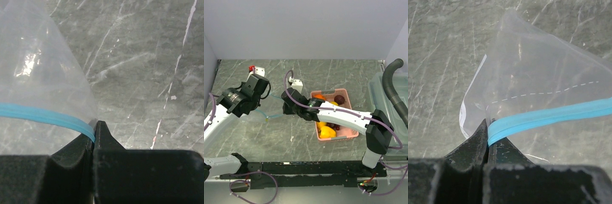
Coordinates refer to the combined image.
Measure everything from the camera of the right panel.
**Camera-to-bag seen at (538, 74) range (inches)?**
From where the picture was taken, the bag seen at (538, 74) is about 15.4 in away.

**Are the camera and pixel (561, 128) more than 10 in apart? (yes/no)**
Yes.

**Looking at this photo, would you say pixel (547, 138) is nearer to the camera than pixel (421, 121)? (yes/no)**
Yes.

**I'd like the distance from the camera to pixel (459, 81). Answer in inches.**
From the viewpoint of this photo, pixel (459, 81) is 17.3 in away.

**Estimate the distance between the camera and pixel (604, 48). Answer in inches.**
Seen from the camera, pixel (604, 48) lies at a depth of 14.1 in.

